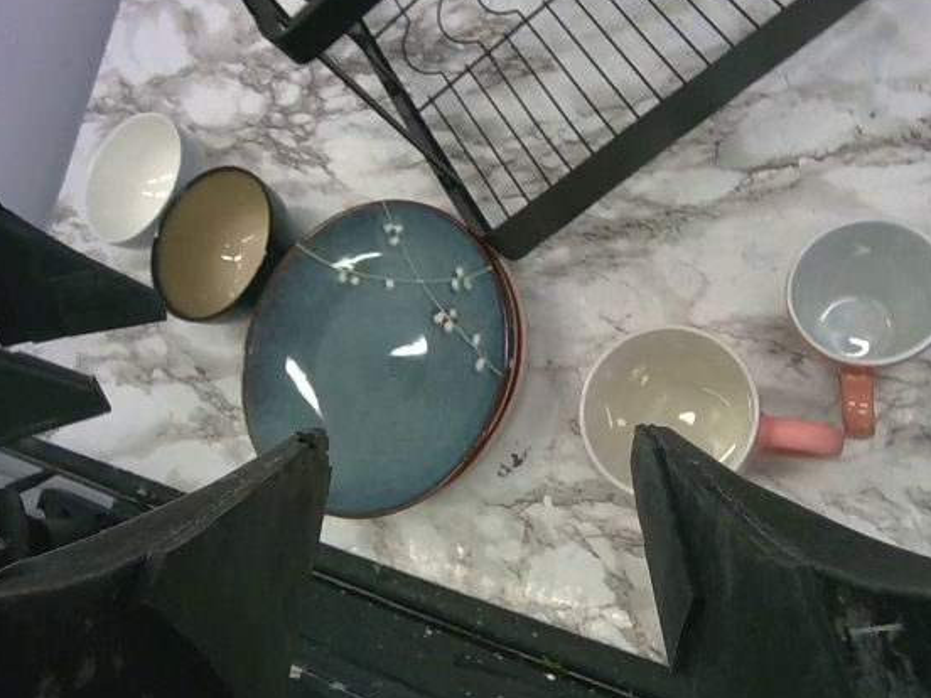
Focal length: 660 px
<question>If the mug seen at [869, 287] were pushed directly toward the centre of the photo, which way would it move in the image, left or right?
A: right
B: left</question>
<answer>B</answer>
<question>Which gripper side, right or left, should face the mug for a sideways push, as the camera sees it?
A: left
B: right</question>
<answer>B</answer>
